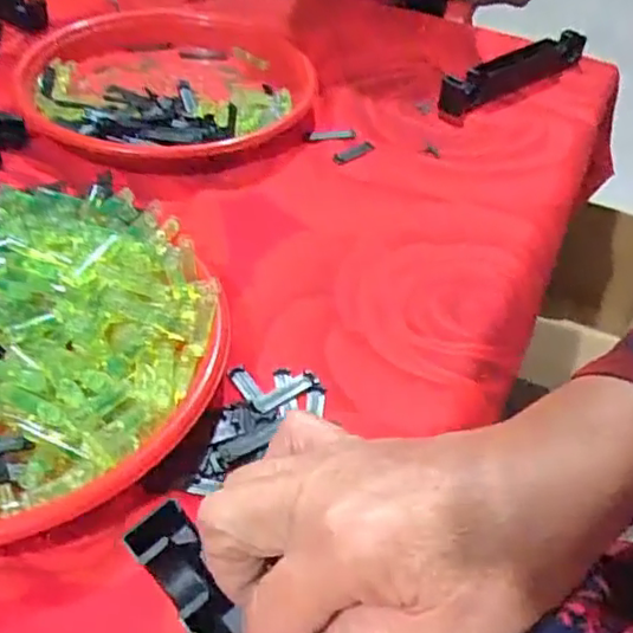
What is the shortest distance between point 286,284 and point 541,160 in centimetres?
29.1

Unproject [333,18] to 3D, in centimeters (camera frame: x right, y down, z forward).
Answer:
(1.7, -30.5, 73.1)

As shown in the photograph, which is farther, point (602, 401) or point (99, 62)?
point (99, 62)

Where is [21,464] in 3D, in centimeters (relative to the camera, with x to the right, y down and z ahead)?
(-14.1, 7.1, 34.5)

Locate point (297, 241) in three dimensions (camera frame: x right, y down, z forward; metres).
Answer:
(-0.013, -0.053, 0.510)

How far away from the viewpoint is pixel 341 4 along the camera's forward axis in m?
0.753

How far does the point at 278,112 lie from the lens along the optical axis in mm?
598

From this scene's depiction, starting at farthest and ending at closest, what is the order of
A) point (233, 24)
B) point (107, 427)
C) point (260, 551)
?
point (233, 24)
point (107, 427)
point (260, 551)

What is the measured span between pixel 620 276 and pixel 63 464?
117.1cm

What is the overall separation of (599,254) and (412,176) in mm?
805

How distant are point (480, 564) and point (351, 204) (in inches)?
14.64

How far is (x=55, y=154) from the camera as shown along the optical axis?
1.761 ft

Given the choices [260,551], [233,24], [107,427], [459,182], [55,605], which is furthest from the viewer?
[233,24]

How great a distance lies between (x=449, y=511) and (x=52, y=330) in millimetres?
260

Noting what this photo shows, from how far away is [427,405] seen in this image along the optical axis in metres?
0.420

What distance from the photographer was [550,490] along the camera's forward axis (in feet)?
0.722

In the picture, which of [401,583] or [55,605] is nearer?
[401,583]

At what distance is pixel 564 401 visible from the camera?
26.6cm

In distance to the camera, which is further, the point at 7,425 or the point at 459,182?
the point at 459,182

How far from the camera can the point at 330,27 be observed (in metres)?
0.719

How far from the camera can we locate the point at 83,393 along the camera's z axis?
36.7cm

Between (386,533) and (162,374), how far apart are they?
0.665ft

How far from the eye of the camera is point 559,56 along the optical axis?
2.424 feet
